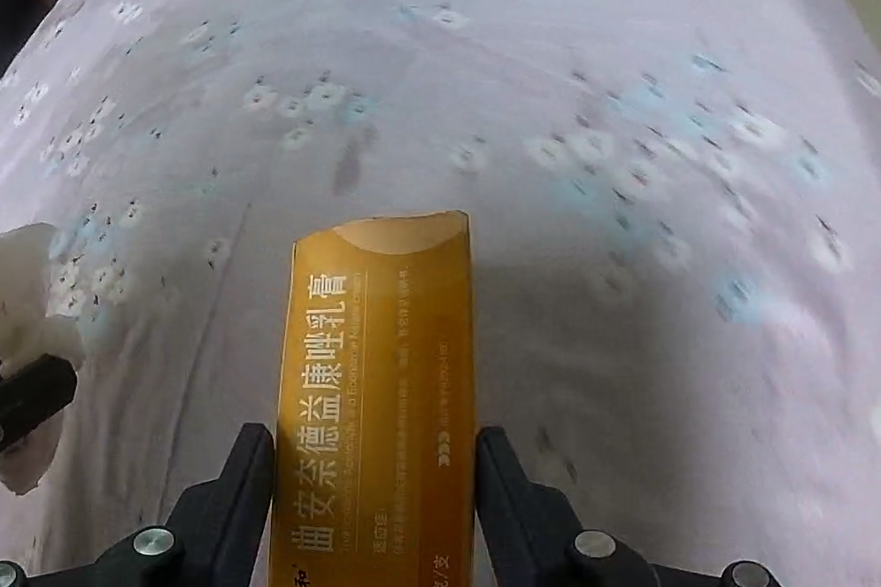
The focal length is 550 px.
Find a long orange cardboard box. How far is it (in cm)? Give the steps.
Location: (374, 438)
Edge pixels: (276, 429), (475, 437)
Size in pixels = √((475 − 276)² + (437 − 429)²) = 199 px
Real size ≈ 4.2 cm
Depth = focal length × real size ÷ size in pixels = 550 × 4.2 ÷ 199 = 11.6 cm
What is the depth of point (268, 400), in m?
0.24
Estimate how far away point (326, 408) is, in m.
0.11
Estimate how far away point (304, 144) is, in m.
0.30
